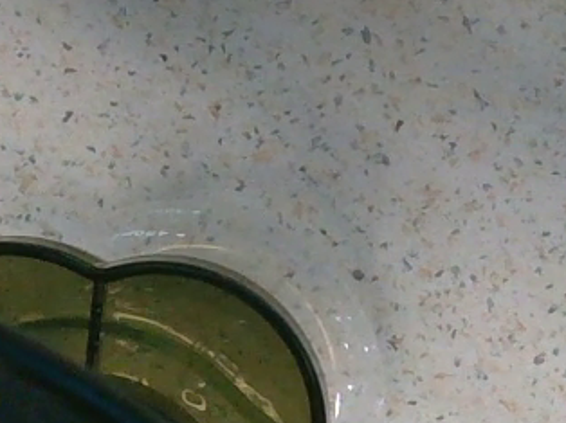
> Say whether the spot at pixel 337,107 is located less than 12 centimeters from the camera that shot this. (Y/N)
N.
> Say whether the spot at pixel 264,191 is located less than 35 centimeters from the camera that shot this. (Y/N)
Y.
> Say whether the spot at pixel 442,335 is located less than 34 centimeters from the camera that shot this. (Y/N)
Y.
> Say whether the spot at pixel 35,215 is located less than 13 centimeters from the camera that shot this. (Y/N)
N.
> Say whether the spot at pixel 372,116 is located less than 10 centimeters from the camera that shot this. (Y/N)
N.
> Say whether the spot at pixel 242,404 is located less than 20 centimeters from the camera that shot this. (Y/N)
Y.
> Find the depth of the spot at pixel 507,132. (in centimetres) Just the number.
21.7
> Please compute the straight-line distance between the spot at pixel 442,335 and the spot at pixel 507,132. (in centimetres) Just the number.
6.7
